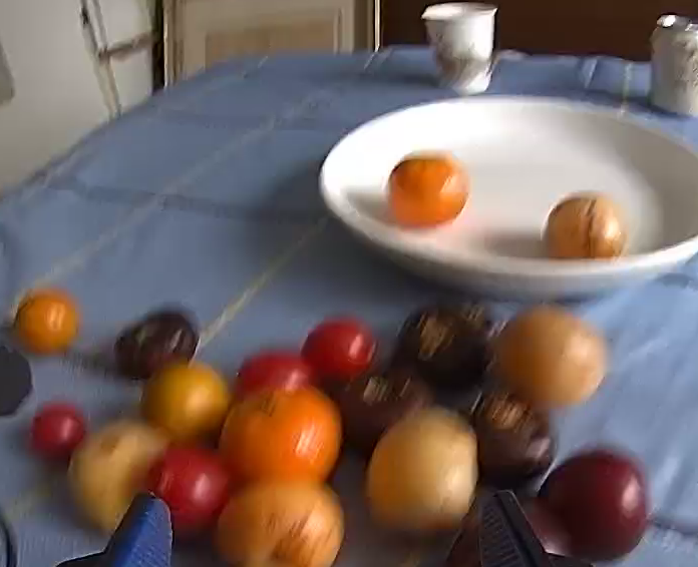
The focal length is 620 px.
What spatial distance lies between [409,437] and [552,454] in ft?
0.187

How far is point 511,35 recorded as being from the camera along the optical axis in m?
1.319

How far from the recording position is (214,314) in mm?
336

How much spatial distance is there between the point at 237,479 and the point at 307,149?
0.361 m

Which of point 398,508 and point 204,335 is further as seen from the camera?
point 204,335

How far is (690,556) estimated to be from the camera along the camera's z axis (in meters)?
0.179

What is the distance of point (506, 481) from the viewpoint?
211mm

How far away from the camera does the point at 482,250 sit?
1.123 feet

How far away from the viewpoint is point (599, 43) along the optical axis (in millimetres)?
1235

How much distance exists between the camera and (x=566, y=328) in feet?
0.757

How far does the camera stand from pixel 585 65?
64.7 centimetres

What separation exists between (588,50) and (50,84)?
131.3cm

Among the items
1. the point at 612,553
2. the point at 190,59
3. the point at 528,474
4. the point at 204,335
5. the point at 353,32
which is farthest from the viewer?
the point at 190,59

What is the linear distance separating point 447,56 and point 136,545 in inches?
23.28

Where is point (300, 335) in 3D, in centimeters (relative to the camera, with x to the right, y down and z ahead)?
(-2.4, 2.6, 31.0)

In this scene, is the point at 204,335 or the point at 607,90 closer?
the point at 204,335

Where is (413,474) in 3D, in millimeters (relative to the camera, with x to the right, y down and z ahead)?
(21, 62, 193)

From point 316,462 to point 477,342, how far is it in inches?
3.63

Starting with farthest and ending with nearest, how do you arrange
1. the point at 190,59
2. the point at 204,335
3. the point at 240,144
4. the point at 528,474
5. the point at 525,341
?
the point at 190,59 → the point at 240,144 → the point at 204,335 → the point at 525,341 → the point at 528,474

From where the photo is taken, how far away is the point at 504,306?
1.003ft

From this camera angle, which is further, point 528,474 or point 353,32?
point 353,32

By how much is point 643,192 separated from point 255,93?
0.456 metres

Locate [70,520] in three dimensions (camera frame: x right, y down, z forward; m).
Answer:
(-0.113, 0.095, 0.220)
